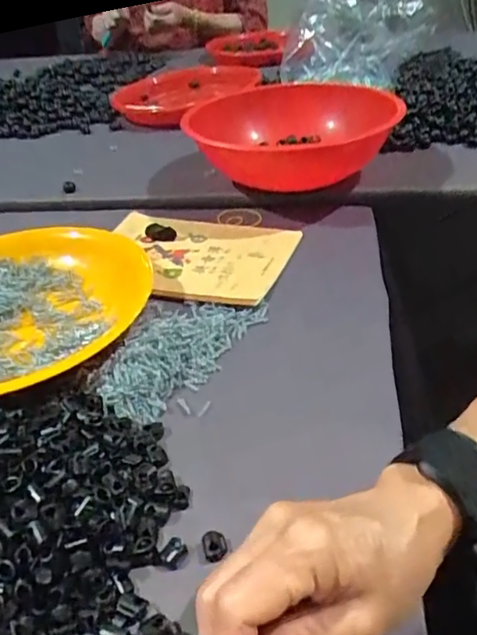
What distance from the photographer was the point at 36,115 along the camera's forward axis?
0.933 metres

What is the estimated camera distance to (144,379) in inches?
16.04

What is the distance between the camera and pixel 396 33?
0.822 meters

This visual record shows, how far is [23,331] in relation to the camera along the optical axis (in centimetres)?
48.5

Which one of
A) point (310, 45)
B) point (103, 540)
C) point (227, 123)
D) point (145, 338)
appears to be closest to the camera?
point (103, 540)

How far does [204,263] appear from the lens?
563 mm

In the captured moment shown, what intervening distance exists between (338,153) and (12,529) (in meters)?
0.457

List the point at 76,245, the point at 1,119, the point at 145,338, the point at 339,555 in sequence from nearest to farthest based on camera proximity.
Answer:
1. the point at 339,555
2. the point at 145,338
3. the point at 76,245
4. the point at 1,119

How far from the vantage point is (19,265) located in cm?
56.0

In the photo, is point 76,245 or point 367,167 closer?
point 76,245

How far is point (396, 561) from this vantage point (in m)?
0.237

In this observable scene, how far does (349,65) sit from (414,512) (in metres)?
0.784

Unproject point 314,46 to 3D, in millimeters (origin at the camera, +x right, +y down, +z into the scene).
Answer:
(114, -410, 828)

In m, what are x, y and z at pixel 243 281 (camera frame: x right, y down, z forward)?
(0.005, -0.035, 0.534)

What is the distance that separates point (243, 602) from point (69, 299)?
1.194 ft

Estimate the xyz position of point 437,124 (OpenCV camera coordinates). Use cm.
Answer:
(26.7, -26.0, 73.5)

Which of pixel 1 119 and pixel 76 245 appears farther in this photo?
pixel 1 119

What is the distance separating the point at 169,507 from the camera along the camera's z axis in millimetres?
333

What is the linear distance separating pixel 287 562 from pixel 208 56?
4.272 feet

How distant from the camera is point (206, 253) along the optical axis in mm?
576

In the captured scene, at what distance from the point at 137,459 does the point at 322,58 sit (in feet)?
2.393

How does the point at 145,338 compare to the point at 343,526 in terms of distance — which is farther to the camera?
the point at 145,338

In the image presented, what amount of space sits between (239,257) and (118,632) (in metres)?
0.367
